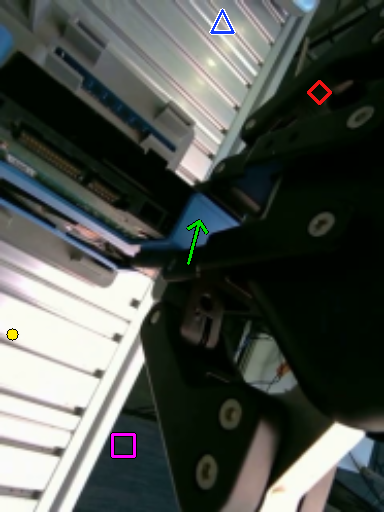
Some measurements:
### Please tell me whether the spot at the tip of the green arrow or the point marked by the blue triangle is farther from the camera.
the point marked by the blue triangle

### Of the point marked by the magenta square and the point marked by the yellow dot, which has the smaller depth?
the point marked by the yellow dot

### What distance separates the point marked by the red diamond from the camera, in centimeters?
approx. 9.8 cm

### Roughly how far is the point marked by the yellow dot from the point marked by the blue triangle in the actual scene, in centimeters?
approx. 42.7 cm

